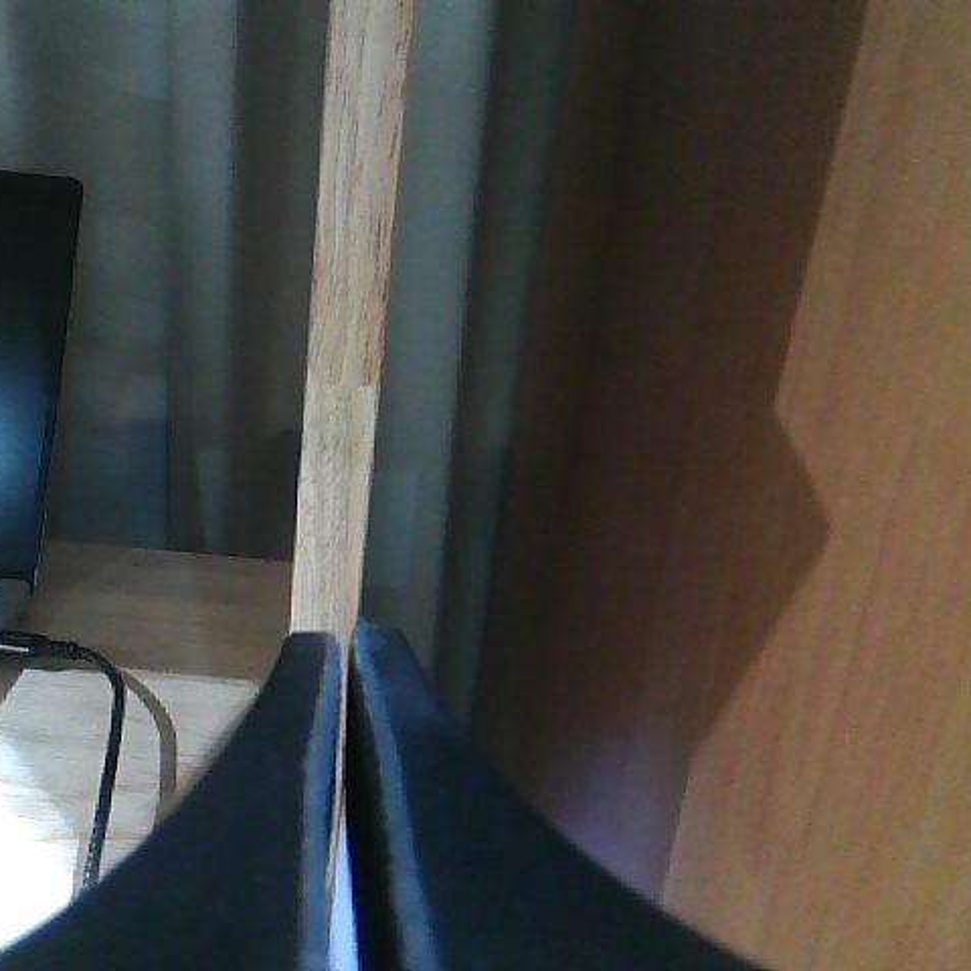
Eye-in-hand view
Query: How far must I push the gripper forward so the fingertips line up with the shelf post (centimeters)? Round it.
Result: 13 centimetres
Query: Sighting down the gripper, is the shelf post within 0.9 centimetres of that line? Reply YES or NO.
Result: NO
